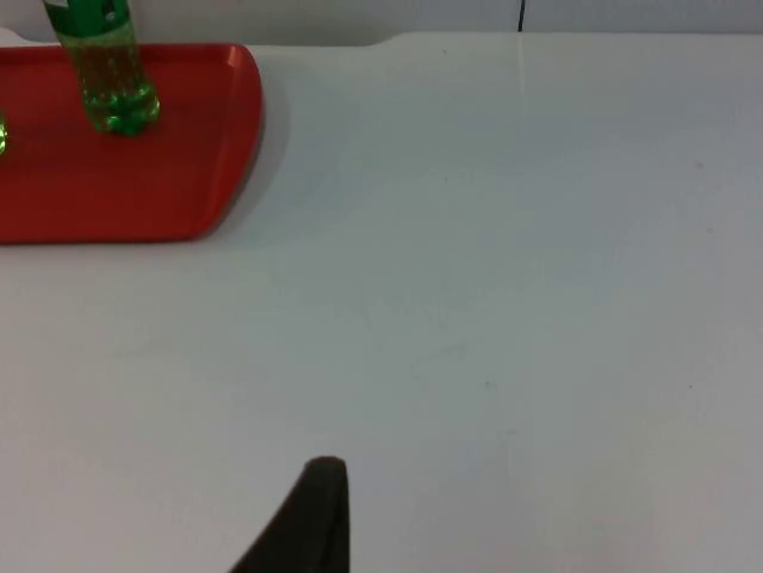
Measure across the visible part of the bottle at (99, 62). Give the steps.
Physical span: about 5.2 cm
Endpoints: (76, 72), (137, 48)
Apparent span = sqrt((137 - 76)^2 + (72 - 48)^2) = 66 px
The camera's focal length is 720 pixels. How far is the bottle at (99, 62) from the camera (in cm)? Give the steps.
Depth = focal length * physical span / apparent span = 720 * 5.2 / 66 = 56.7 cm
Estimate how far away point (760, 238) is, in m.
0.54
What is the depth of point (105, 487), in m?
0.42
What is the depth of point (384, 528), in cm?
40.4
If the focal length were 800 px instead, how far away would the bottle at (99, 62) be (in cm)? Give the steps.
Depth = focal length * physical span / apparent span = 800 * 5.2 / 66 = 63.0 cm
